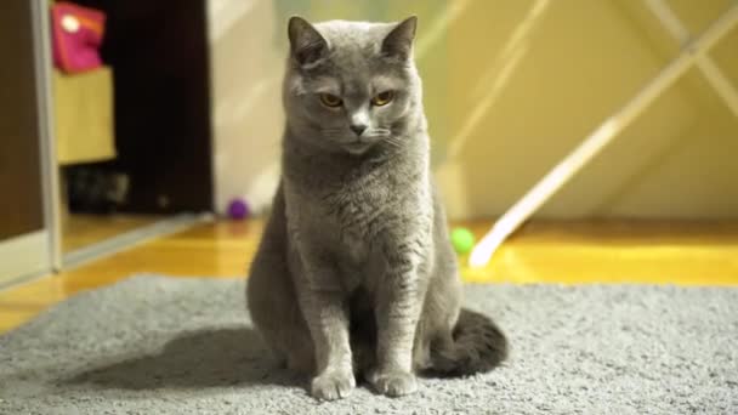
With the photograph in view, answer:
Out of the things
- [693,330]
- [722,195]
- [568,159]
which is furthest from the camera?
[722,195]

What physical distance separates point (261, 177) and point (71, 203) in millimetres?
767

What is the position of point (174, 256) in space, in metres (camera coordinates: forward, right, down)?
(2.13, -0.57, 0.14)

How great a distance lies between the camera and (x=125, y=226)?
2.57 m

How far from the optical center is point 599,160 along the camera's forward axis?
8.21 ft

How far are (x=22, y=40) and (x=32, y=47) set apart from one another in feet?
0.13

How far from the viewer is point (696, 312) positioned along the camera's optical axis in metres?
1.46

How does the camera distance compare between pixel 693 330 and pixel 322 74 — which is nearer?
pixel 322 74

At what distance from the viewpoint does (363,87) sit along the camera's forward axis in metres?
1.02

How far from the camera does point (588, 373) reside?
1.16 metres

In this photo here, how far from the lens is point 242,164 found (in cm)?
270

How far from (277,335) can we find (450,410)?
32 centimetres

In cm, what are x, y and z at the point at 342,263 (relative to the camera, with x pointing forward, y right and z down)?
(109, -4, 8)

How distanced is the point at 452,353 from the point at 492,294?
52 centimetres

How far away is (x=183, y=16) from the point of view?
262 centimetres

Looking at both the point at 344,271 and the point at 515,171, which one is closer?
the point at 344,271

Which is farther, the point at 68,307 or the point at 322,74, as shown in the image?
the point at 68,307

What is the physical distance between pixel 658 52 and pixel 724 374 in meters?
1.55

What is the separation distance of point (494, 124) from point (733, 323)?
50.5 inches

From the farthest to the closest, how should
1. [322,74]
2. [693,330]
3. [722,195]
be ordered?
[722,195]
[693,330]
[322,74]

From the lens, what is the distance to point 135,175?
273cm

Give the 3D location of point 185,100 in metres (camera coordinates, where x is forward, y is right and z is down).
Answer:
(2.68, -0.68, -0.40)

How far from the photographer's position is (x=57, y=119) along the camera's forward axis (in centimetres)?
222
